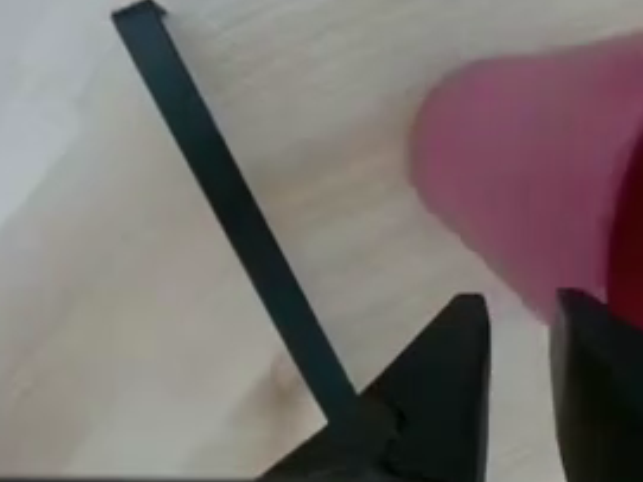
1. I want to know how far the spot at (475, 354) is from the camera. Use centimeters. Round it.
Seen from the camera, the spot at (475, 354) lies at a depth of 8 cm.
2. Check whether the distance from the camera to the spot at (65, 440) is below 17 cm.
No
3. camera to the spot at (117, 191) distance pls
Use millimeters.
The spot at (117, 191) sits 381 mm from the camera.
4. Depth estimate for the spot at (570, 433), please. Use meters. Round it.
In this image, the depth of the spot at (570, 433) is roughly 0.09 m.
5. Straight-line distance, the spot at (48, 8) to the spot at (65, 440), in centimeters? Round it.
The Euclidean distance from the spot at (48, 8) to the spot at (65, 440) measures 21 cm.
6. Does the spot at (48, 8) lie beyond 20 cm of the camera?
Yes
